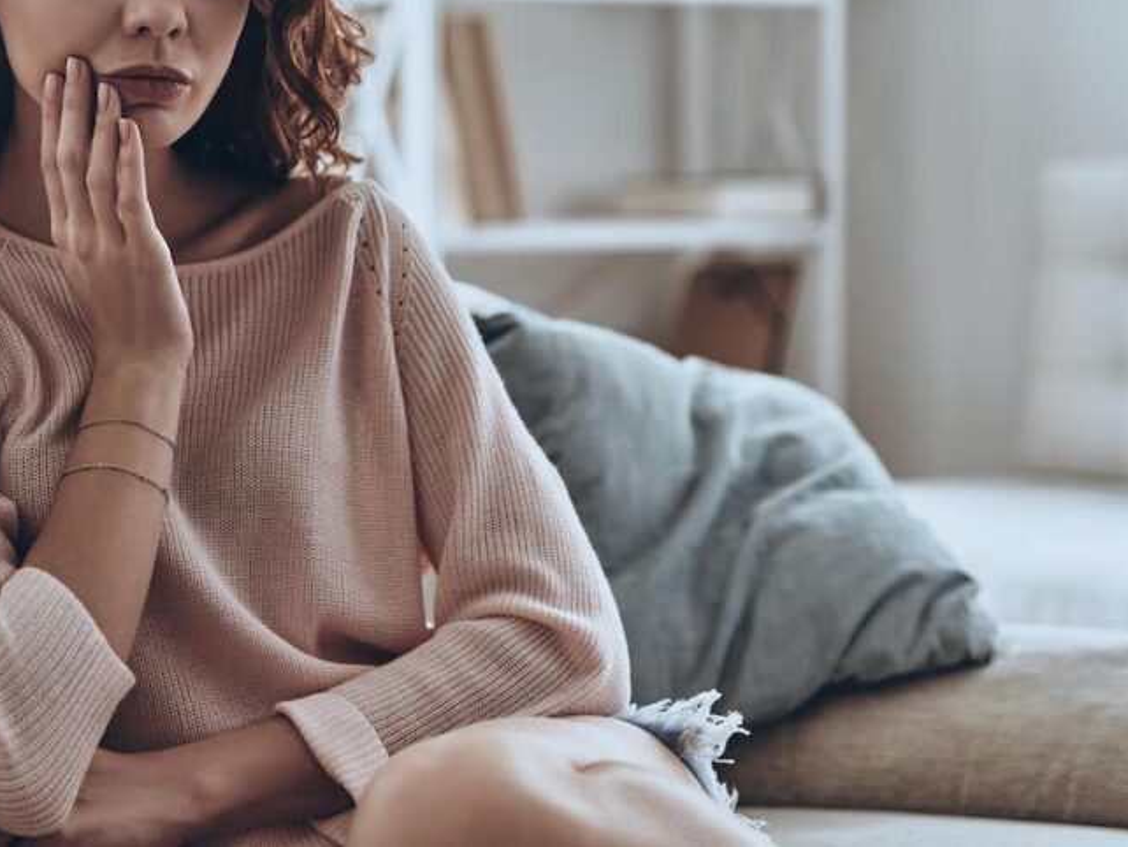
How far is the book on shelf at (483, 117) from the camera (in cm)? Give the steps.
Edge pixels: (464, 12), (496, 222)
Physical span ≈ 32.9 cm
Span in the image = sqrt((496 - 464)^2 + (222 - 12)^2) = 212 px
Focal length ≈ 2250 px
Distance = focal length * physical span / span in the image = 2250 * 32.9 / 212 = 349.2 cm
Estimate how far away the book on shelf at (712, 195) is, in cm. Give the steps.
Edge pixels: (609, 195), (818, 195)
Physical span ≈ 33.7 cm
Span in the image = 818 - 609 = 209 px
Distance = focal length * physical span / span in the image = 2250 * 33.7 / 209 = 362.8 cm
